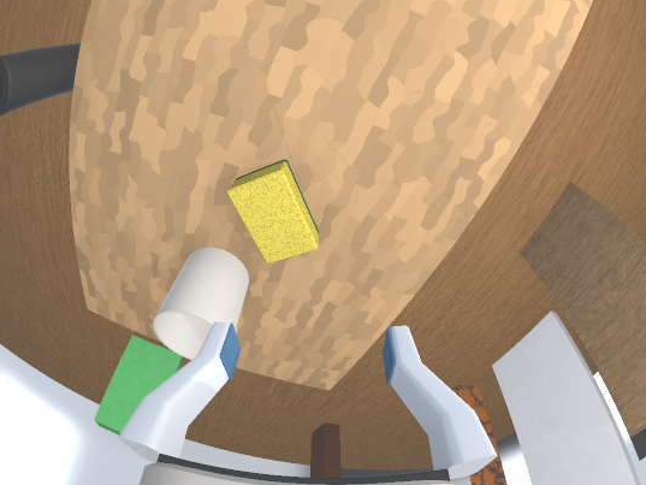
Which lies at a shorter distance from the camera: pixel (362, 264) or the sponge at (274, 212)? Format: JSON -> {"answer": "sponge at (274, 212)"}
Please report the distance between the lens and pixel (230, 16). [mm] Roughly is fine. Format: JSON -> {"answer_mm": 213}
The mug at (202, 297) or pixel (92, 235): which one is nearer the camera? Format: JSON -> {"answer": "mug at (202, 297)"}
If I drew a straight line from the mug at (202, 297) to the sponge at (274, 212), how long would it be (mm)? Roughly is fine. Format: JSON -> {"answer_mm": 117}
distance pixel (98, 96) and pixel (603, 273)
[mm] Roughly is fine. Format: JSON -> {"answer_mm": 1616}
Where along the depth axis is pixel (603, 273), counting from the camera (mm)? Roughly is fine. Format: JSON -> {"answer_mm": 878}
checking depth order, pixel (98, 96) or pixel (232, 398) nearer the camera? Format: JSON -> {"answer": "pixel (98, 96)"}
